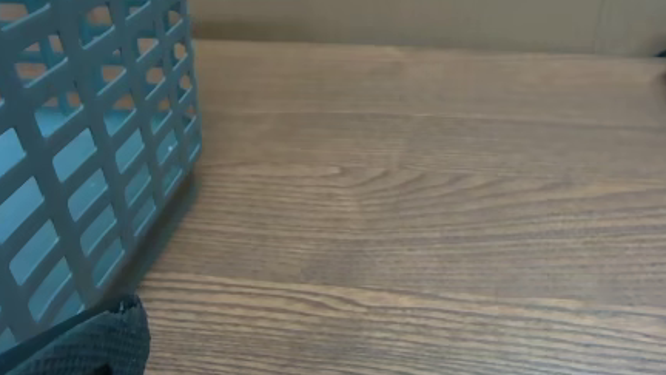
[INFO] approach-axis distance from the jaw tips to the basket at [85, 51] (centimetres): 14
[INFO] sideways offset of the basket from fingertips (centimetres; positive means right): -14
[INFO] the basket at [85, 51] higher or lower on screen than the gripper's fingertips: higher
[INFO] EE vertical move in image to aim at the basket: up
